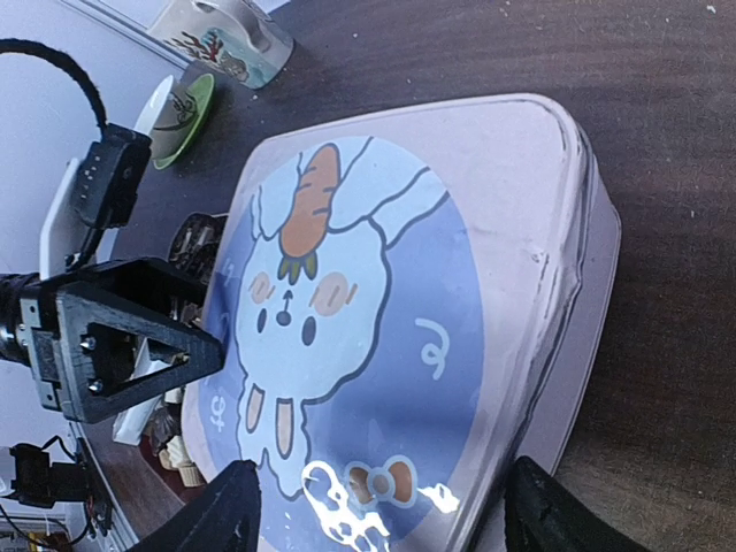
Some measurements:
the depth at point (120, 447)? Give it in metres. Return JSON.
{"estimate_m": 0.390}

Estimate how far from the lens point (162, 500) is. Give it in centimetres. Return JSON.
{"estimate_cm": 30.4}

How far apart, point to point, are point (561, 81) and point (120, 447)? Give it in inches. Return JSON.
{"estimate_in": 22.7}

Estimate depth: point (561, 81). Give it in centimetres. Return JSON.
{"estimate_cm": 17.9}

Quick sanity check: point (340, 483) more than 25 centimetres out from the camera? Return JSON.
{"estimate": false}

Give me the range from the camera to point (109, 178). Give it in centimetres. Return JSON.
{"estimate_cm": 16.0}

